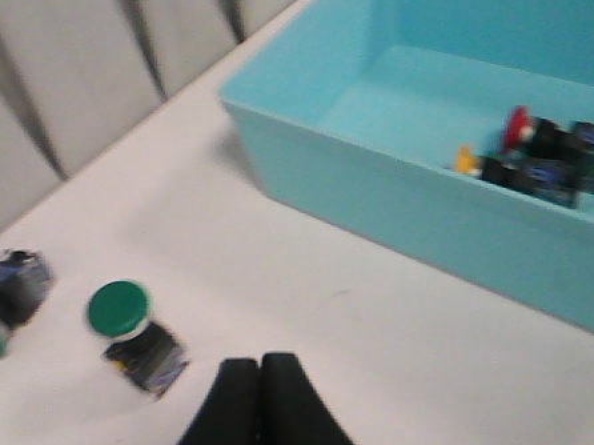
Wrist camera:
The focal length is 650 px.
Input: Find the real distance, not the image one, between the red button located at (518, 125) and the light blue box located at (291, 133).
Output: 16.6 cm
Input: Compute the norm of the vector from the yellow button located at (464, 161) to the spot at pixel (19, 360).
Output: 33.3 cm
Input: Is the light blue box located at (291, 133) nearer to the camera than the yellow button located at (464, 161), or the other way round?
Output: the light blue box
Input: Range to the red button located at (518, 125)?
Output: 45.6 cm
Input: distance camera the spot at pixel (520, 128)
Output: 45.6 cm
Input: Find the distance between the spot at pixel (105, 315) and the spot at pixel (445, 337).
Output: 19.9 cm
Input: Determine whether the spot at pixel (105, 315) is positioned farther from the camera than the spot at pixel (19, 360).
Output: no
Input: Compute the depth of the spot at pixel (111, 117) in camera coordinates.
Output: 53.7 cm
